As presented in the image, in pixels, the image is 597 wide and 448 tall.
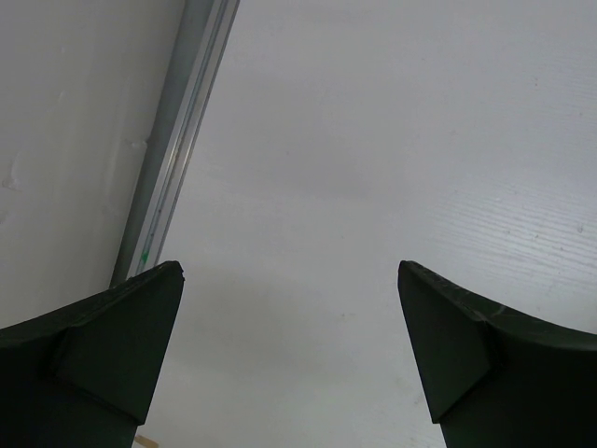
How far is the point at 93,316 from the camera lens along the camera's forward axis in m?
0.090

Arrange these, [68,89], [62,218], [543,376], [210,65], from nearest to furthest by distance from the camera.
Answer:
[543,376]
[68,89]
[62,218]
[210,65]

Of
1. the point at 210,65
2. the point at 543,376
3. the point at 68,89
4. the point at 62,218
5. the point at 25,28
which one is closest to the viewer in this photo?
the point at 543,376

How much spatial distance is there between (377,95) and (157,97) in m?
0.279

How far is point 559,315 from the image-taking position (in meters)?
0.297

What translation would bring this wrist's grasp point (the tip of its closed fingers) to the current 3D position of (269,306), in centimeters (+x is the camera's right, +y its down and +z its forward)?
(-2.5, 5.8, 20.1)

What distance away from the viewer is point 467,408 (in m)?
0.089

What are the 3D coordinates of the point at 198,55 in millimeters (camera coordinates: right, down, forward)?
(-123, -208, 434)

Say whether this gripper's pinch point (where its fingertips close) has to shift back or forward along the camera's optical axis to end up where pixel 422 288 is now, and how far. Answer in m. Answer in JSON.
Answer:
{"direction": "back", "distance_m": 0.029}

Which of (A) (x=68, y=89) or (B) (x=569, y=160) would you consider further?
(A) (x=68, y=89)

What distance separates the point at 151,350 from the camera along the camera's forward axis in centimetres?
12.2

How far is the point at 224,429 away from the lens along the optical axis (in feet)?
1.139

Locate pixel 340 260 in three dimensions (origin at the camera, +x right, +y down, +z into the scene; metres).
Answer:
(0.037, 0.029, 0.340)

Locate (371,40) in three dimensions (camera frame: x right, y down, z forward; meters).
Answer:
(0.069, -0.185, 0.356)

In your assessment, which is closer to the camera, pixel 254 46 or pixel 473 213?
pixel 473 213

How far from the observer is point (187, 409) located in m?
0.357

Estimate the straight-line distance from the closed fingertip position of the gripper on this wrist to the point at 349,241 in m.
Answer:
0.197

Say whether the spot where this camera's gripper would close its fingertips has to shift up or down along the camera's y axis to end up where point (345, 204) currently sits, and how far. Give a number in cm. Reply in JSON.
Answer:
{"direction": "up", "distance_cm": 3.9}

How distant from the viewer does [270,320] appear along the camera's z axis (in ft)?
1.143

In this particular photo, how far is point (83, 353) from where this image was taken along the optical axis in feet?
0.279

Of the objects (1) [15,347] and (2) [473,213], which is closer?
(1) [15,347]

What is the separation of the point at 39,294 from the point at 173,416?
0.182 m

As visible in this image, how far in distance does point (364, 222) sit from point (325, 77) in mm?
150

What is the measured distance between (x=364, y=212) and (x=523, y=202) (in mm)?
136

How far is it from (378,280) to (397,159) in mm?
113

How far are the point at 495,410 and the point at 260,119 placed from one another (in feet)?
1.123

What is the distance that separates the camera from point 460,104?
332 mm
